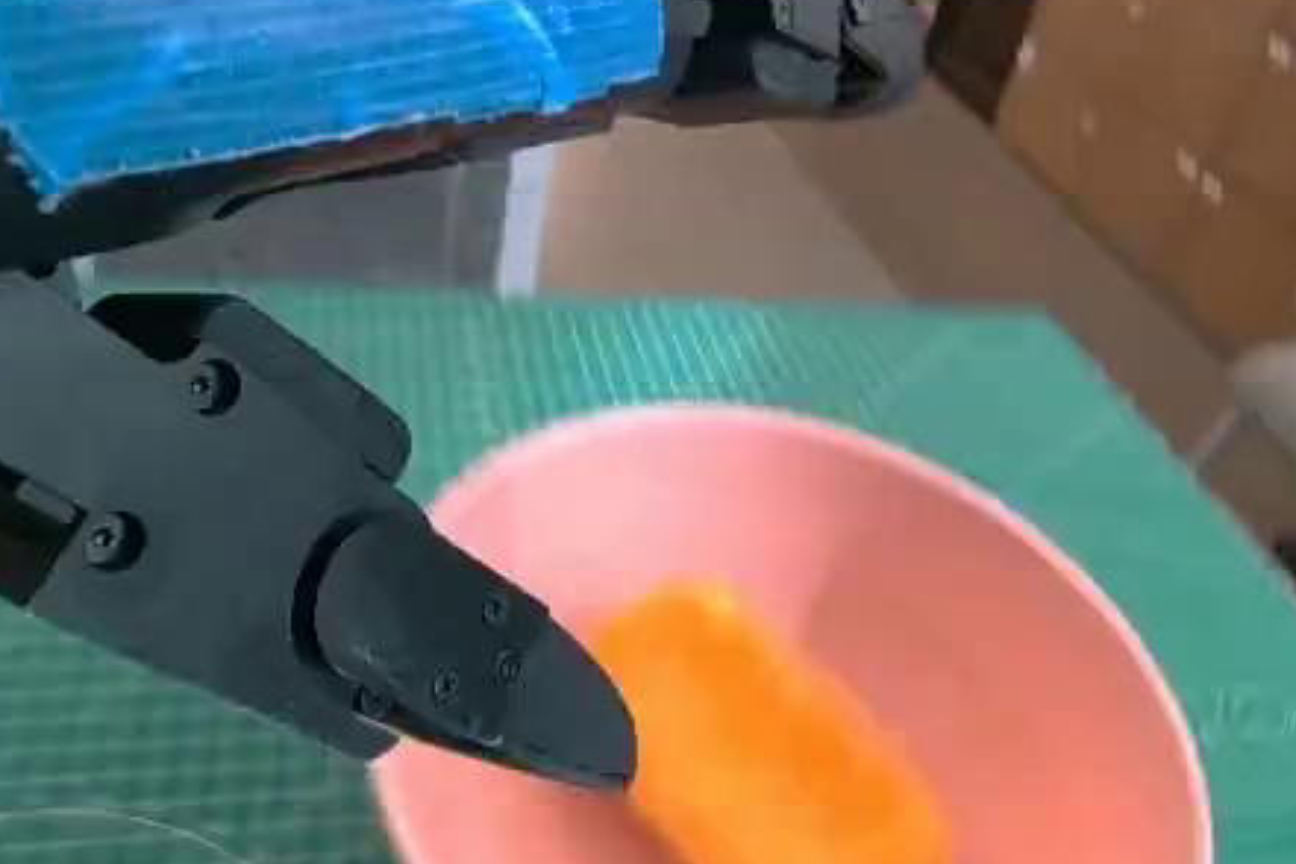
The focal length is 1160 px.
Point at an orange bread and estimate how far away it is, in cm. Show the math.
Location: (777, 789)
Opposite edges: (676, 853), (857, 703)
Size in the image = sqrt((857 - 676)^2 + (853 - 703)^2) = 235 px
Actual size ≈ 5.7 cm
Depth = focal length * actual size / size in the image = 1160 * 5.7 / 235 = 28.1 cm
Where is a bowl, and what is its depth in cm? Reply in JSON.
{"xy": [974, 639], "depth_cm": 33.6}
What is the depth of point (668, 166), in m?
2.19
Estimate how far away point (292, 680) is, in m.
0.09
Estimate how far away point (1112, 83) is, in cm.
219.8
